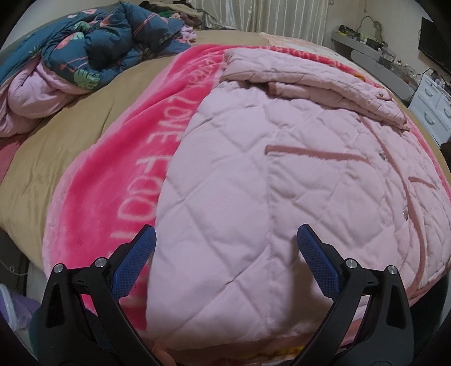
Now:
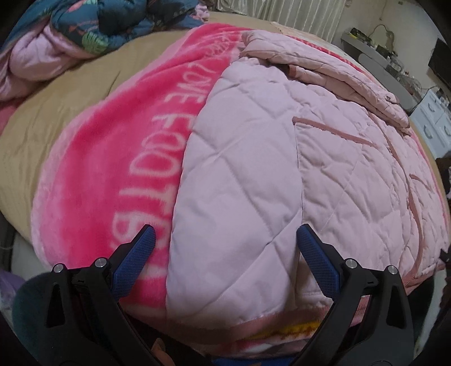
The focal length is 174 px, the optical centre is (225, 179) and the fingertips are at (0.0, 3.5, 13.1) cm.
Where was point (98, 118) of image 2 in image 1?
[90, 165]
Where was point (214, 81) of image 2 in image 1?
[192, 115]
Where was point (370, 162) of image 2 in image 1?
[355, 179]
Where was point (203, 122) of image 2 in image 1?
[174, 167]
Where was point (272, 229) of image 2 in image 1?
[232, 270]
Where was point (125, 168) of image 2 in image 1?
[114, 213]
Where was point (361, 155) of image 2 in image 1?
[343, 174]
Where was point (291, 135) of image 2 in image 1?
[261, 167]
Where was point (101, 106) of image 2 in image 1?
[92, 152]
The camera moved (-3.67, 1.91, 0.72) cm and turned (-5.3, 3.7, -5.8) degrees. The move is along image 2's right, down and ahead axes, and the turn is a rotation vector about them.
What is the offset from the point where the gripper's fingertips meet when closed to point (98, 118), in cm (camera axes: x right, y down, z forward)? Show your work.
Same point in image 1: (90, 165)
Lens distortion: too large to triangulate
Depth by eye ≈ 15.5 cm
Right of the camera ≈ -14.9 cm
Down from the camera ≈ -7.2 cm
From the fingertips = (right, down, depth) - fingertips = (-14.9, -7.2, 15.5) - (0.0, 3.5, 13.1) = (-14.9, -10.7, 2.4) cm
Between the fingers? no
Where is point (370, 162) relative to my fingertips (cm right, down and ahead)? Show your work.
Same point in image 1: (355, 179)
Lens distortion: too large to triangulate
Depth by eye ≈ 14.1 cm
Right of the camera ≈ 15.9 cm
Down from the camera ≈ -1.9 cm
From the fingertips = (right, down, depth) - fingertips = (15.9, -1.9, 14.1) - (0.0, 3.5, 13.1) = (15.9, -5.4, 1.0) cm
Between the fingers? no
